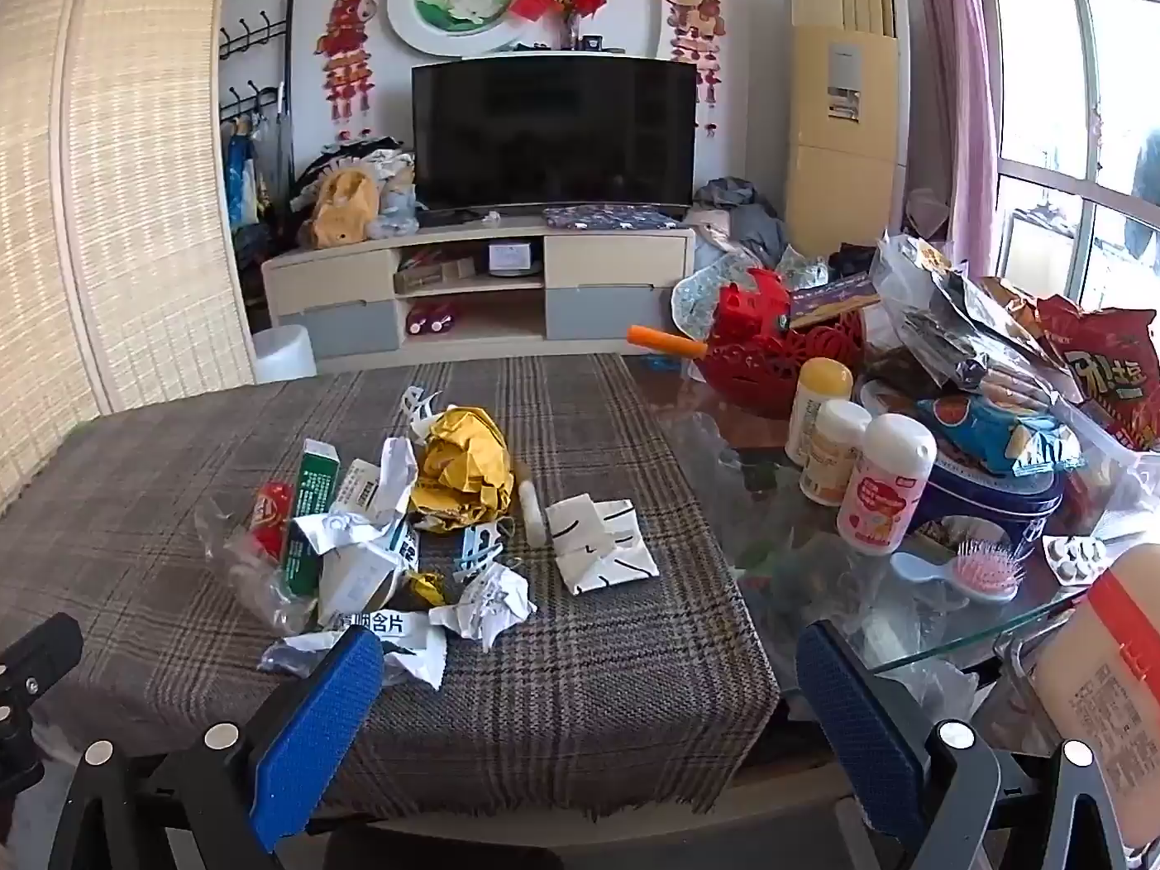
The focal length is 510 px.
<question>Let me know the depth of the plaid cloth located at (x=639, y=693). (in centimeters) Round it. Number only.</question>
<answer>27</answer>
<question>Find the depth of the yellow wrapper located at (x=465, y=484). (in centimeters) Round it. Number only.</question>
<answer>31</answer>
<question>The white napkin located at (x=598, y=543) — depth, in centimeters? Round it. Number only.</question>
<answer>34</answer>
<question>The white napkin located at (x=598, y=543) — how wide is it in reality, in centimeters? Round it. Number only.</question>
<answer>6</answer>
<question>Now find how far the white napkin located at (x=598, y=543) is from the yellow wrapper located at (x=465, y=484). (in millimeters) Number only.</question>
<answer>97</answer>
